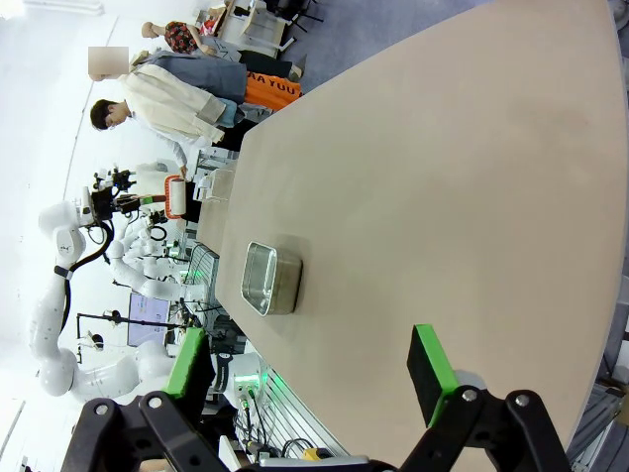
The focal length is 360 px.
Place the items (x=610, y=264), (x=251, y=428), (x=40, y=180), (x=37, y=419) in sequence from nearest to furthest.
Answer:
(x=610, y=264) → (x=251, y=428) → (x=37, y=419) → (x=40, y=180)

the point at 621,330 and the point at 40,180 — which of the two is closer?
the point at 621,330

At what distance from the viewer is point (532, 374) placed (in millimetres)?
245

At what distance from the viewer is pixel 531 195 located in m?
0.278

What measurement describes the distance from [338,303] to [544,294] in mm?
318

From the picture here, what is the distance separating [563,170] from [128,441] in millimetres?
336

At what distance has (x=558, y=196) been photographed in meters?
0.253

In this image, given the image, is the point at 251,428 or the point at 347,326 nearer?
the point at 347,326

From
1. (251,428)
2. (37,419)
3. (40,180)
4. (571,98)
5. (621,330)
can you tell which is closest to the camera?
(571,98)

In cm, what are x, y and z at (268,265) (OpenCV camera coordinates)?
(-9.6, 6.1, 75.1)

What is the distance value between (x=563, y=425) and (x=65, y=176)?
5646mm

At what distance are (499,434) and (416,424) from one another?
0.305 metres

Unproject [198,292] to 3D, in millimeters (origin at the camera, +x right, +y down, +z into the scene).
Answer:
(-734, 352, 2176)

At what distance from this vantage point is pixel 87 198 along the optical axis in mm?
834

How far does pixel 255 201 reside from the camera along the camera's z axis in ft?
3.182

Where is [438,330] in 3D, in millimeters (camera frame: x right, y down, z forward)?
(129, 98, 349)

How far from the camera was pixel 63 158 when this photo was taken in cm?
422.1

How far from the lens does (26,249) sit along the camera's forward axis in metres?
4.091

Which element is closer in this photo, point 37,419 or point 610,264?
point 610,264

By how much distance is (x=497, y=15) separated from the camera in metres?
0.323

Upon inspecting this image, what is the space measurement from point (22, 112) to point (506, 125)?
5959 millimetres

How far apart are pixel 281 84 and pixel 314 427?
6.155 feet

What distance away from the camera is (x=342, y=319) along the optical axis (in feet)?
1.663
